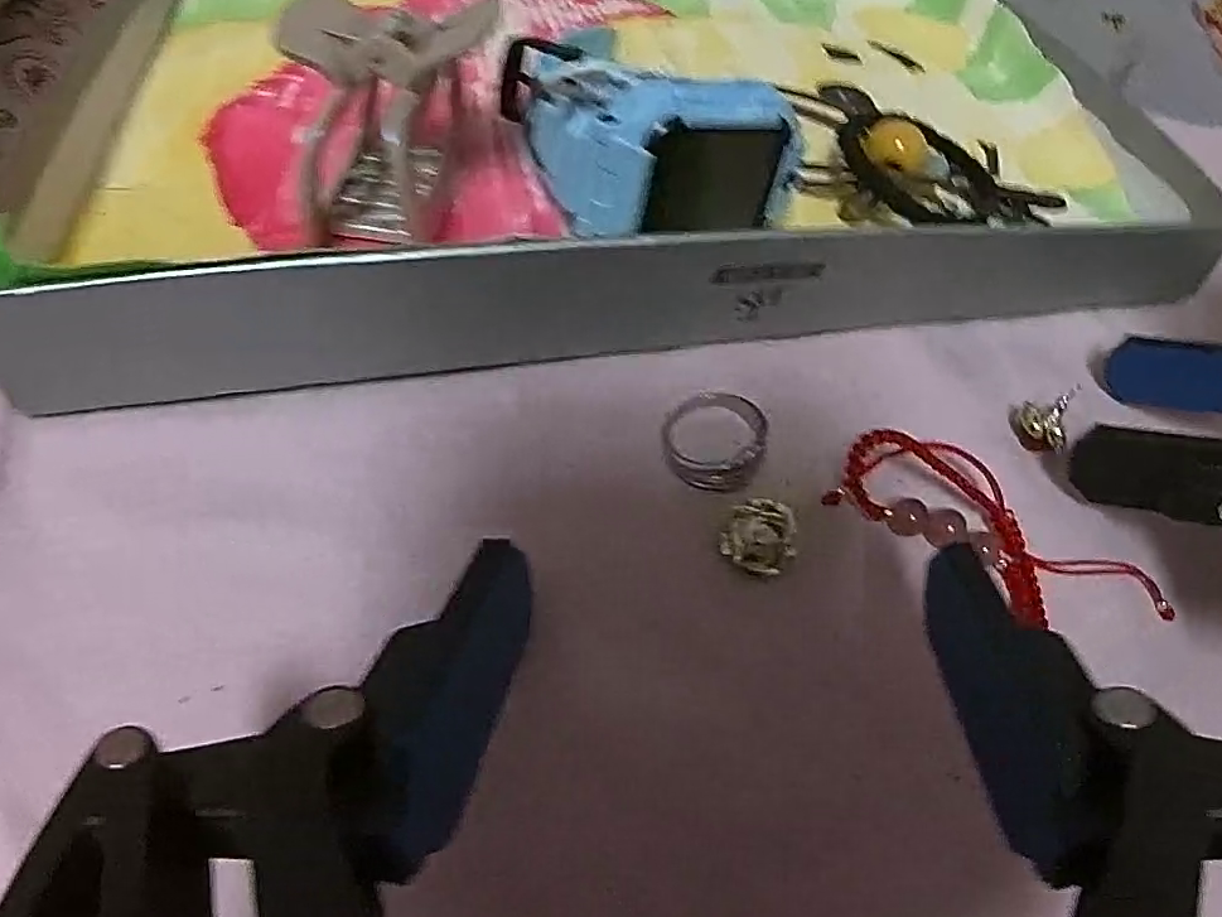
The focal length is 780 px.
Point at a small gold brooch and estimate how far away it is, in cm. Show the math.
Position in the image: (761, 537)
Edges: (757, 498), (757, 578)
Size in the image = 578 - 498 = 80 px
Real size: about 1.5 cm
Depth = focal length * real size / size in the image = 780 * 1.5 / 80 = 14.6 cm
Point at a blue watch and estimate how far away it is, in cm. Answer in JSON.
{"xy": [653, 150], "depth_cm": 15.1}
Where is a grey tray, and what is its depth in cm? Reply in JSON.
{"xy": [616, 308], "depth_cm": 14.8}
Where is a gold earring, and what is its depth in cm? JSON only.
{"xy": [1041, 421], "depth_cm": 17.5}
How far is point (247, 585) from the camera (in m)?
0.11
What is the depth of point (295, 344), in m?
0.13
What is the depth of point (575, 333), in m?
0.15
